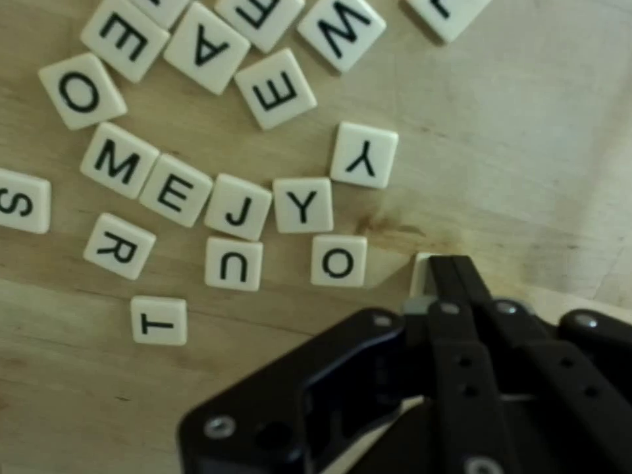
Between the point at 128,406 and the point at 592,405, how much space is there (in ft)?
0.589

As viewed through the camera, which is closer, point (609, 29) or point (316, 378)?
point (316, 378)

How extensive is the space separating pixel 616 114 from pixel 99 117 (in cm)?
16.0

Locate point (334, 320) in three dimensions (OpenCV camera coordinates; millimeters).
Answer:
(7, 32, 183)

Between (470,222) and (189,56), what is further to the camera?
(470,222)

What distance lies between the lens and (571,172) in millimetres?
154

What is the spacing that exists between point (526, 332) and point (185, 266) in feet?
0.382

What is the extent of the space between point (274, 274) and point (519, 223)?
0.088m

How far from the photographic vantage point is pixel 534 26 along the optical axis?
137 mm

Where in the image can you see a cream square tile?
(420,274)

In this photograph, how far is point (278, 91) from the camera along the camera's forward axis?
14.5 cm

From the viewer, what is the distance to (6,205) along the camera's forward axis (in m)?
0.164

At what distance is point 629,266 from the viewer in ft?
0.550

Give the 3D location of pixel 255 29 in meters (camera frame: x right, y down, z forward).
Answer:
(-0.017, -0.059, 0.139)

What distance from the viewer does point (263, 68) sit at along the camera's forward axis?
0.468 ft

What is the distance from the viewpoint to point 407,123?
0.496 feet

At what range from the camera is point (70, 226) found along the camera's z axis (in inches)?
6.75

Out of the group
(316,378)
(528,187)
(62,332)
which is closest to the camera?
(316,378)
